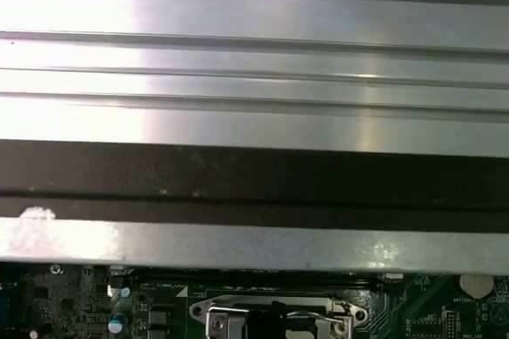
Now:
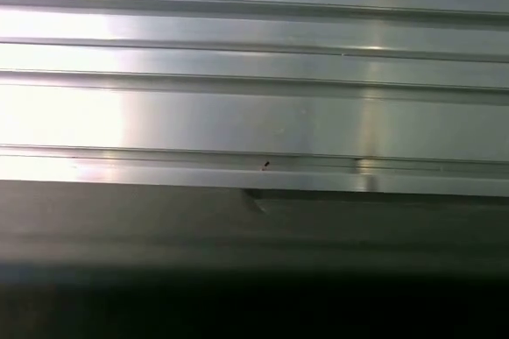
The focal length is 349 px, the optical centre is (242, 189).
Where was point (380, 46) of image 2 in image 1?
[383, 75]
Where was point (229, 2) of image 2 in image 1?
[263, 38]
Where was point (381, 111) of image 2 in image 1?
[384, 127]
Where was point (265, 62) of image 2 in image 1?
[290, 87]
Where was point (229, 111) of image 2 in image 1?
[260, 126]
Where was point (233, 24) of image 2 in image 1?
[265, 56]
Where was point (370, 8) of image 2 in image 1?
[374, 44]
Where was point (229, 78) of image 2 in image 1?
[261, 99]
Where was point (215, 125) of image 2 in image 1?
[248, 137]
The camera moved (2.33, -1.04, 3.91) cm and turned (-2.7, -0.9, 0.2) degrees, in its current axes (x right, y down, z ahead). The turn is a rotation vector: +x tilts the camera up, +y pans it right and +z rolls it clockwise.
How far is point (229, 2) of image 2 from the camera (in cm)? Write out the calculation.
Match in image 1: (263, 38)
Lens distortion: small
Without the rotation = (263, 38) rotated by (2.7, 0.9, -0.2) degrees = (268, 18)
Disparity in x = 268 - 229 = 39 px
Pixels from centre = 268 - 242 = 26 px
Depth = (focal length · move right - pixels from centre · move ahead) / disparity = (349 · 2.33 - 26 · 3.91) / 39 = (813.17 - 101.66) / 39 = 711.51 / 39 = 18.2 cm
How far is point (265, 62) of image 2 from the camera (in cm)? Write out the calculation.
Match in image 1: (290, 87)
Lens distortion: small
Without the rotation = (290, 87) rotated by (2.7, 0.9, -0.2) degrees = (296, 68)
Disparity in x = 296 - 265 = 31 px
Pixels from centre = 296 - 242 = 54 px
Depth = (focal length · move right - pixels from centre · move ahead) / disparity = (349 · 2.33 - 54 · 3.91) / 31 = (813.17 - 211.14) / 31 = 602.03 / 31 = 19.4 cm
